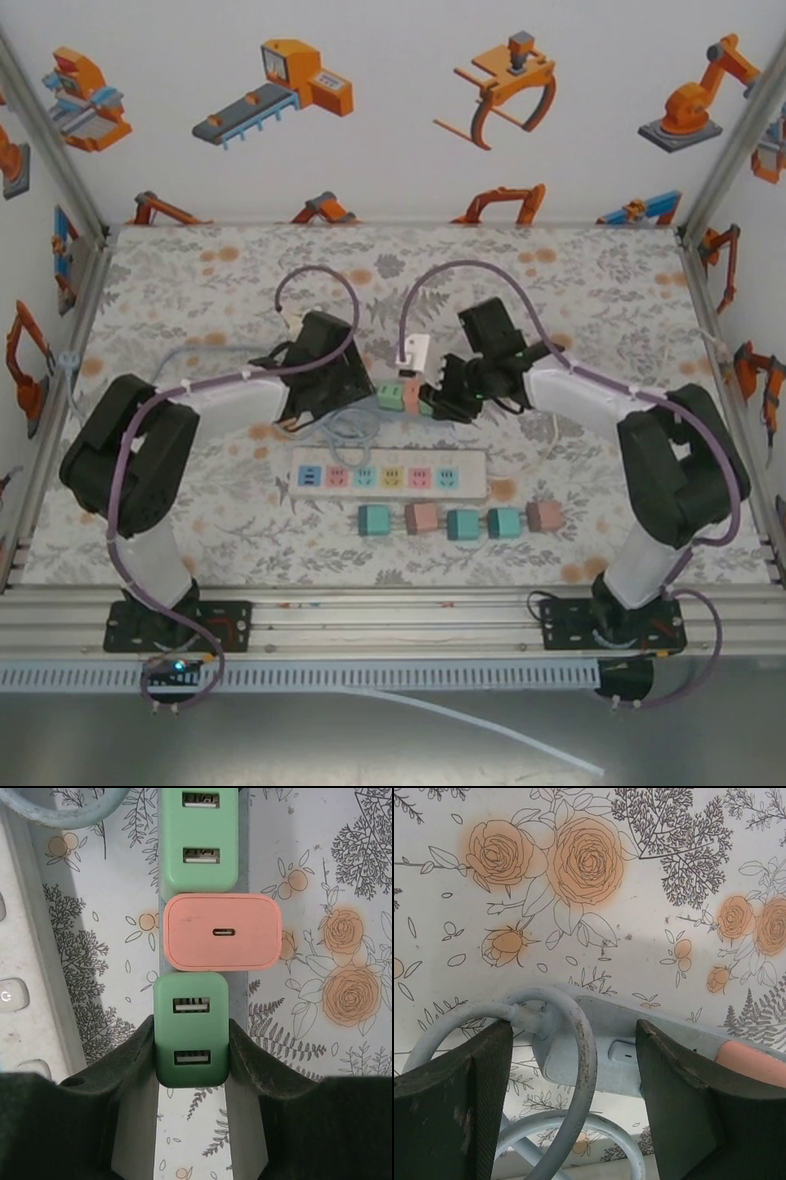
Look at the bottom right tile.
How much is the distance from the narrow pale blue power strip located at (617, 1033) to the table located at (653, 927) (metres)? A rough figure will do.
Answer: approx. 0.06 m
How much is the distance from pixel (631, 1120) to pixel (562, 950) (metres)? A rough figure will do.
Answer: approx. 0.13 m
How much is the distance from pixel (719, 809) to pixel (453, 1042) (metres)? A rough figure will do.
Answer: approx. 0.18 m
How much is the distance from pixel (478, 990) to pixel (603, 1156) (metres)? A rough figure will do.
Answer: approx. 0.14 m
